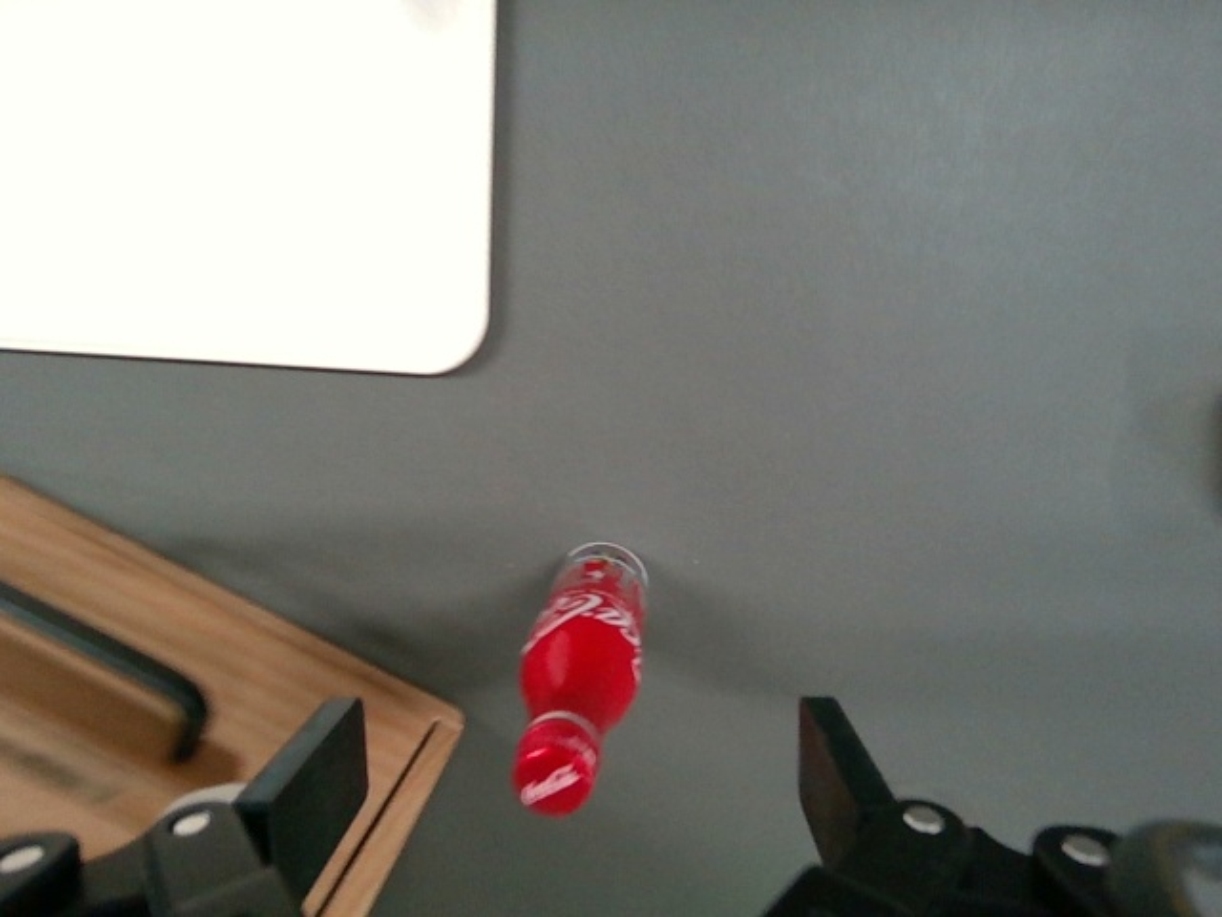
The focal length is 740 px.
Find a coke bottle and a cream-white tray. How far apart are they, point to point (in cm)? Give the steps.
Coke bottle: pixel (579, 673), depth ≈ 30.0 cm
Cream-white tray: pixel (230, 172), depth ≈ 38.9 cm
Difference across the image ≈ 30.7 cm
Depth difference = 38.9 - 30.0 = 8.9 cm
Straight-line distance = √(difference across the image² + depth difference²) = √(30.7² + 8.9²) = 32.0 cm
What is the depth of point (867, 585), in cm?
42.0
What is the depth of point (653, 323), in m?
0.40
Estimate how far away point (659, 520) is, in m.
0.42
